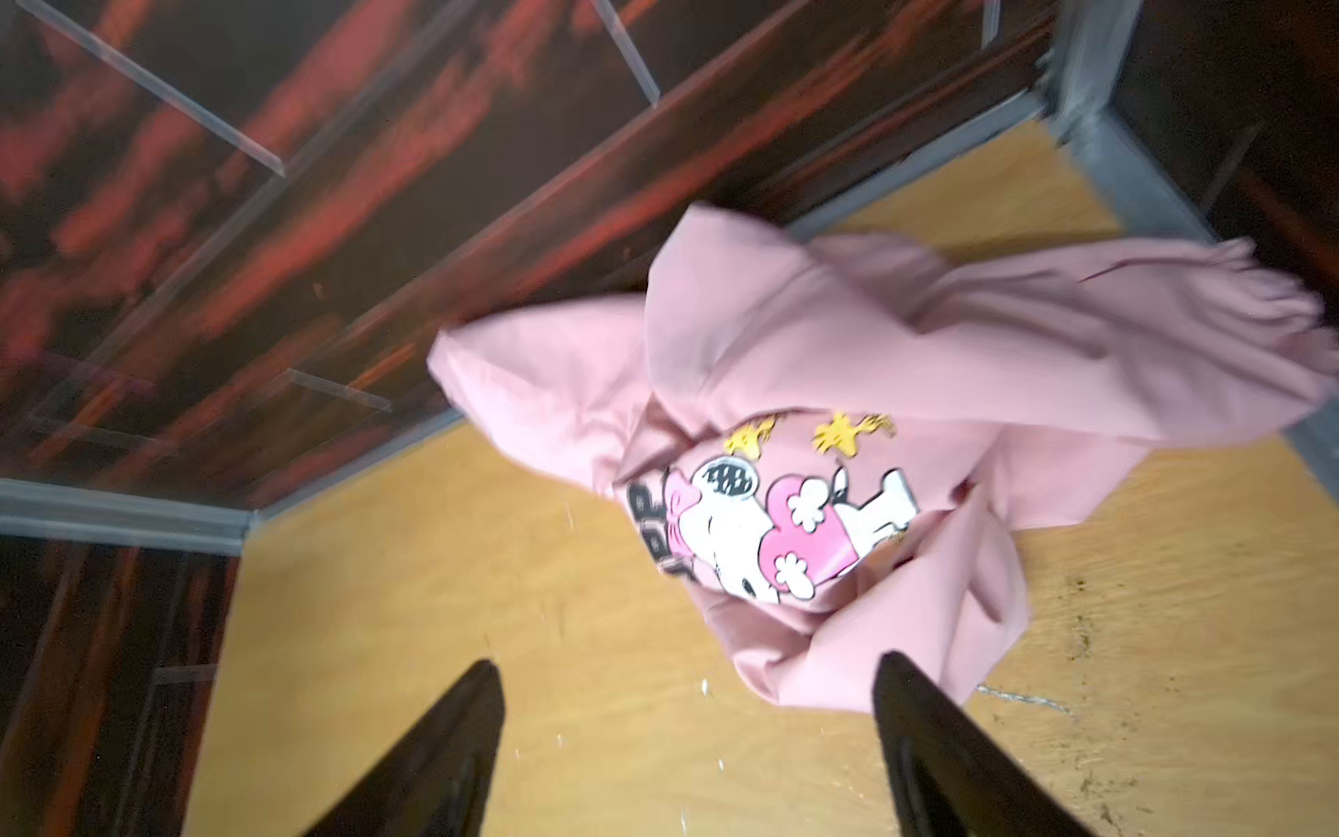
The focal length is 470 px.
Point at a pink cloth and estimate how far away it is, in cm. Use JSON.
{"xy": [1043, 364], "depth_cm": 20.4}
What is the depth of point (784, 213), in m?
0.456
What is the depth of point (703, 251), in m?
0.329
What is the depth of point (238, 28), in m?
0.257
